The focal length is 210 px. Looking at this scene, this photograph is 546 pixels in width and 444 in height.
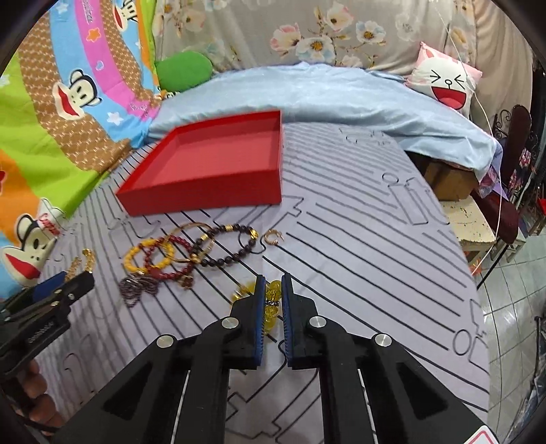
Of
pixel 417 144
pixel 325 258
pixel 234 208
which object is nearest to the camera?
pixel 325 258

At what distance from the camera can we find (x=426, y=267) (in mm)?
175

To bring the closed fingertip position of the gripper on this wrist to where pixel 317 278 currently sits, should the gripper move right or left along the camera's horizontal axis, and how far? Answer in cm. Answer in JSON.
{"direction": "right", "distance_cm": 3.9}

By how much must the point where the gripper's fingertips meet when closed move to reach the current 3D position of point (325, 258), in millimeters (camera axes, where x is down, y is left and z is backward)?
(-9, -49, -72)

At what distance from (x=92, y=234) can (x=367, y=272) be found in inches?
16.13

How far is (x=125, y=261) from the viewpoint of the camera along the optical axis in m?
0.221

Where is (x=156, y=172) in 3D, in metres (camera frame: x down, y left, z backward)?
(-0.109, 0.222, -0.347)

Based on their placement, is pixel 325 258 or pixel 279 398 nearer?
pixel 279 398

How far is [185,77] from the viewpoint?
0.842m

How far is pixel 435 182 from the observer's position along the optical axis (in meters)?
0.503

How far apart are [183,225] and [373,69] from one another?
130.6 cm

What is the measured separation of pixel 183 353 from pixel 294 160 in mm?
312

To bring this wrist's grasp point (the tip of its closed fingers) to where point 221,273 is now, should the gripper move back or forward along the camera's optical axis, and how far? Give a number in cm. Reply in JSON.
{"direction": "forward", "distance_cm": 7.4}

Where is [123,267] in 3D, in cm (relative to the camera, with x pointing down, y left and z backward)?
(4.7, 19.2, -21.7)

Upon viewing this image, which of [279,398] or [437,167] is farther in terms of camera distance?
[437,167]

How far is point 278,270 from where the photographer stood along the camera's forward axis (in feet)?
0.652

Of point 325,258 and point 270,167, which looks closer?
point 325,258

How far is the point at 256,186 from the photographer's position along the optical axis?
237mm

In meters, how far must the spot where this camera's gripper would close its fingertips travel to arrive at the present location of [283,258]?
0.078

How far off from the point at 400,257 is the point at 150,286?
0.260 metres

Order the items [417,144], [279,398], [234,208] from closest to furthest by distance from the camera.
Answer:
[279,398]
[234,208]
[417,144]

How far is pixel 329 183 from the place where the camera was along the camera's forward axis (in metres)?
0.276

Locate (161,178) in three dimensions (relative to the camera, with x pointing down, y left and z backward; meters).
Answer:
(-0.095, 0.205, -0.341)

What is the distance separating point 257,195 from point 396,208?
0.567 ft

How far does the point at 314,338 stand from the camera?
2.70 inches

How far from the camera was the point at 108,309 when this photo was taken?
178mm

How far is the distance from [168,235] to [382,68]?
4.395ft
